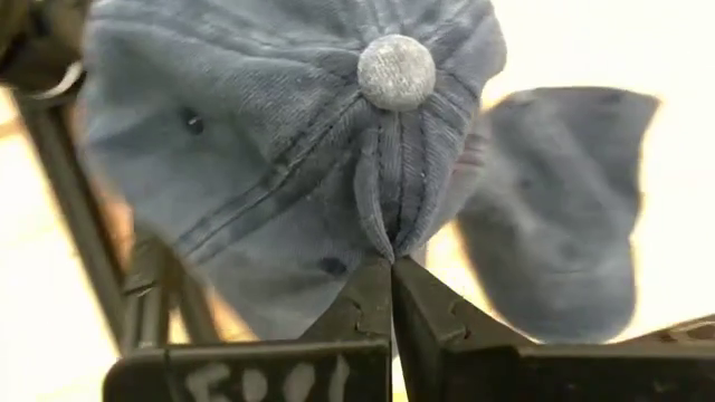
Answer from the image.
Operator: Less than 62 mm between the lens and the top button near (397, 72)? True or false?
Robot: false
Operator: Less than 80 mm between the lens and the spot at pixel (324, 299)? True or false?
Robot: false
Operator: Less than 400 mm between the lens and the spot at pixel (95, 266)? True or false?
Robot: true
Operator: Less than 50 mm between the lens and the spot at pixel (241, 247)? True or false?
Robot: false
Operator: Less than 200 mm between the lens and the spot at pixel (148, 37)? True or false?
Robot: true
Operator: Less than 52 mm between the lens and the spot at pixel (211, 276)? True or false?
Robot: false
